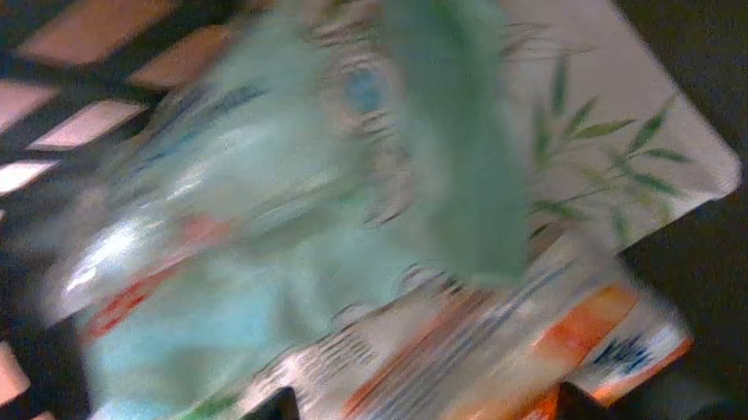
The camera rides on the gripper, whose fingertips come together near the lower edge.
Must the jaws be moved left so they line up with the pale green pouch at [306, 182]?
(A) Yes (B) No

(A)

